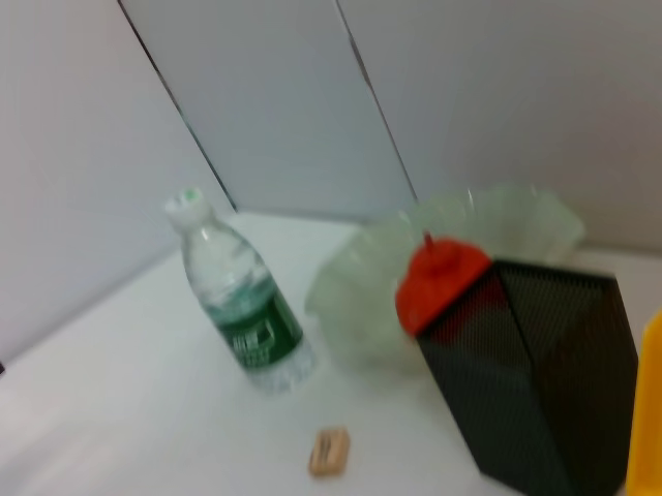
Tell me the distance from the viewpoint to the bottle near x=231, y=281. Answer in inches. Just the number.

18.4

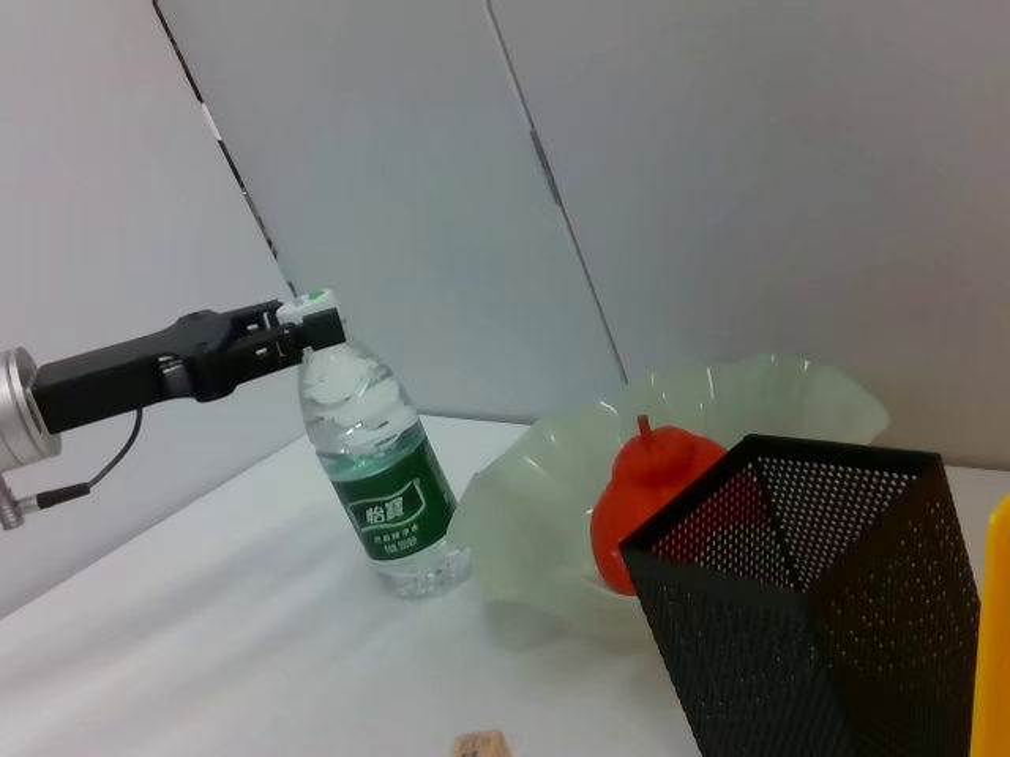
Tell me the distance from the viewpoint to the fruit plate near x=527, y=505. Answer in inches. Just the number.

20.9

